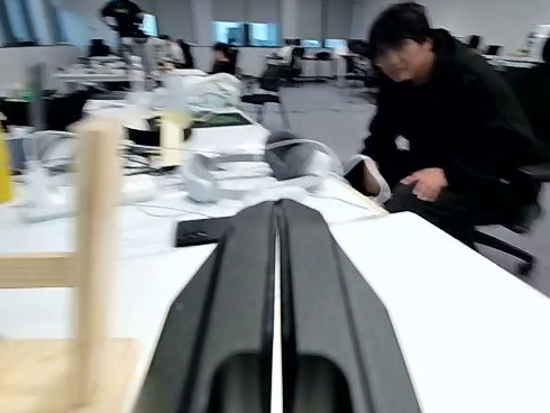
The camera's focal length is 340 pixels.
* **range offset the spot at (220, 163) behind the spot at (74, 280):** 0.590 m
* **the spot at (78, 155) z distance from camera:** 0.195 m
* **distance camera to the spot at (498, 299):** 0.412 m
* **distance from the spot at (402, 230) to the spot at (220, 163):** 0.441 m
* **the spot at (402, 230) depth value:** 0.564 m
